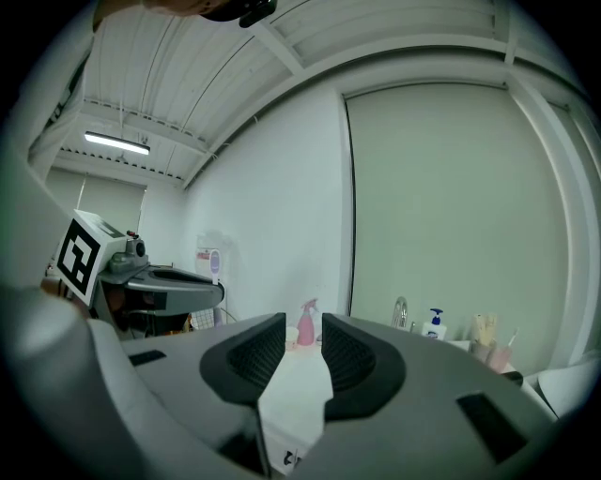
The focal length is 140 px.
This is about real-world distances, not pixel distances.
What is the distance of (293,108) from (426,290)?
1.80 meters

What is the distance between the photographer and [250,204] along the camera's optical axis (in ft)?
3.95

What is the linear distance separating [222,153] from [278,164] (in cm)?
173.1

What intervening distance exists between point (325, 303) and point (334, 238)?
1.119 feet

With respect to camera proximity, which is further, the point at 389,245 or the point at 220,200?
the point at 220,200

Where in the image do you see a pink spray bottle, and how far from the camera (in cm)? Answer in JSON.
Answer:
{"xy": [307, 322], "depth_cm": 59.4}

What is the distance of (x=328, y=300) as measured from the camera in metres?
0.69

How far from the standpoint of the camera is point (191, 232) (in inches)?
93.46

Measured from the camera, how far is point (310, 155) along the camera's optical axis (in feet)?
2.90

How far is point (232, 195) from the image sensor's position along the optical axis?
1450 millimetres

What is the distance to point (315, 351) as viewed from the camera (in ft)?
1.71

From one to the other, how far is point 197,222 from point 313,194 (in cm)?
230.0

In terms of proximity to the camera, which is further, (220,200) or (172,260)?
(172,260)

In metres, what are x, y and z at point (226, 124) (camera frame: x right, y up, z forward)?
(-1.114, 1.723, 1.615)

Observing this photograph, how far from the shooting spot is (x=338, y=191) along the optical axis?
0.74 meters

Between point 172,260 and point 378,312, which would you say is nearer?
point 378,312

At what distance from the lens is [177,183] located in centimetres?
304.8

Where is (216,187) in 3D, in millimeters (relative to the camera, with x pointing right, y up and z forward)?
(-1243, 758, 1821)
